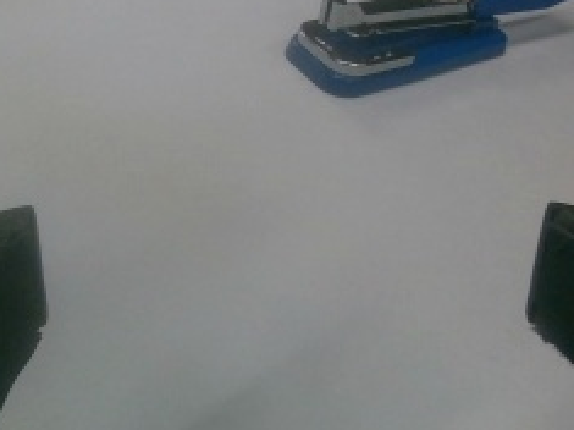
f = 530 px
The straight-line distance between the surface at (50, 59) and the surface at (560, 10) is 350 mm.
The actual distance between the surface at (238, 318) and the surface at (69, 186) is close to 87 mm.
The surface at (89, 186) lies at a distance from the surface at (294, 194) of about 82 mm.
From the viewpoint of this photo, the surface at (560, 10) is 393 mm away.
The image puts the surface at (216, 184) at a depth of 214 mm.
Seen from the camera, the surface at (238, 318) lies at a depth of 172 mm.
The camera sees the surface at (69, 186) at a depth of 201 mm.
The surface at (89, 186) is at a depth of 203 mm.
